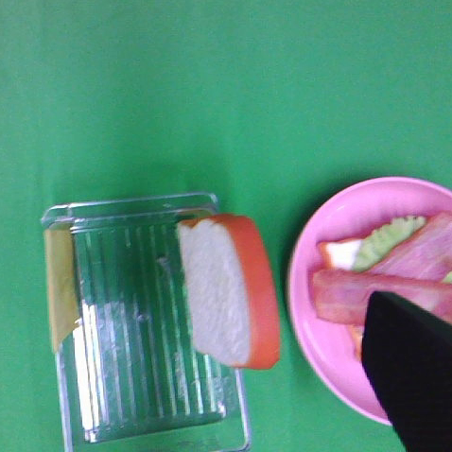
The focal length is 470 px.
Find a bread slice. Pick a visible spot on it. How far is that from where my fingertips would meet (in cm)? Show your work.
Where the fingertips would meet: pixel (175, 327), depth ≈ 12.1 cm
Bread slice: pixel (231, 295), depth ≈ 28.8 cm
Ahead = object depth - fingertip depth = 28.8 - 12.1 = 16.7 cm
Right of the fingertips ≈ 3.4 cm
Down from the fingertips ≈ 2.4 cm
Distance = √(ahead² + right² + down²) = √(16.7² + 3.4² + 2.4²) = 17.2 cm
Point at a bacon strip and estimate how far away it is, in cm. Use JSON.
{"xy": [342, 291], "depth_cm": 38.8}
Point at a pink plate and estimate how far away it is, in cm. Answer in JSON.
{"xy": [365, 205], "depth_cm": 42.1}
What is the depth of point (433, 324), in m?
0.099
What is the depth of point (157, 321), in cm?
39.5
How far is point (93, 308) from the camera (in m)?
0.390
